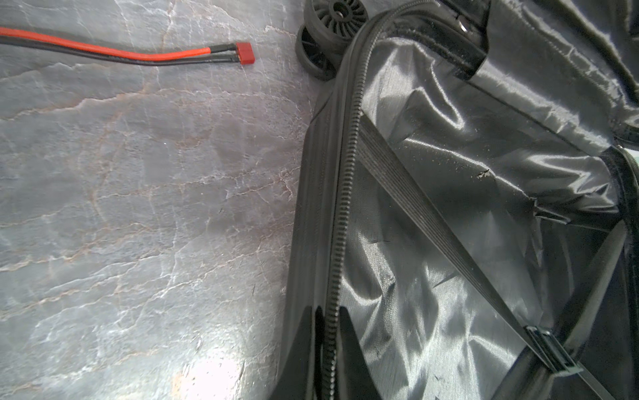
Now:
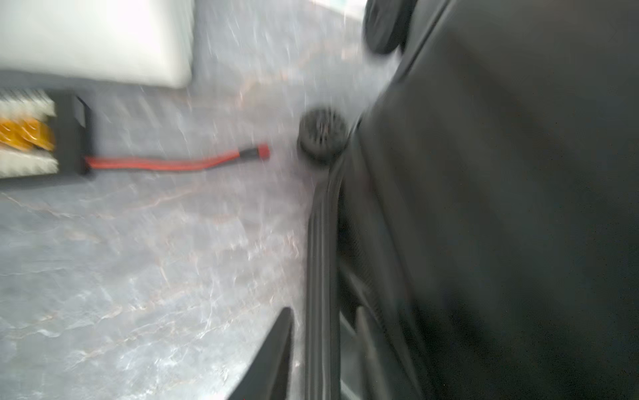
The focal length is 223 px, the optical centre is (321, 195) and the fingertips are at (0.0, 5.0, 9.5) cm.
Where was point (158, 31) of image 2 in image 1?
out of view
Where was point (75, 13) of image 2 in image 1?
out of view
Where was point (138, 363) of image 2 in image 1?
[66, 332]
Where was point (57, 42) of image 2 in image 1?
out of view
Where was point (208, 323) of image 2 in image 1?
[172, 278]
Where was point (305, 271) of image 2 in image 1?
[298, 213]
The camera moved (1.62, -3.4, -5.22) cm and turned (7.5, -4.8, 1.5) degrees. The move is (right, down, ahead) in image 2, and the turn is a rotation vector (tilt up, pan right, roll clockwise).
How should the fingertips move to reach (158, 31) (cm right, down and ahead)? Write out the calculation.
Same point in image 1: out of view, so can't triangulate
Depth by eye ≈ 15.7 cm
Right of the camera ≈ -11.5 cm
Down from the camera ≈ -10.8 cm
Offset = (right, down, depth) - fingertips = (-11.5, -10.8, 15.7) - (0.0, 5.0, 9.5) = (-11.5, -15.8, 6.2) cm
Between the fingers? no
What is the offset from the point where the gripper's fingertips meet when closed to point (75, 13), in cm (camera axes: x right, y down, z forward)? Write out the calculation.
Same point in image 1: out of view, so can't triangulate
Depth by eye ≈ 13.7 cm
Right of the camera ≈ -15.2 cm
Down from the camera ≈ -10.5 cm
Offset = (right, down, depth) - fingertips = (-15.2, -10.5, 13.7) - (0.0, 5.0, 9.5) = (-15.2, -15.5, 4.2) cm
Between the fingers? no
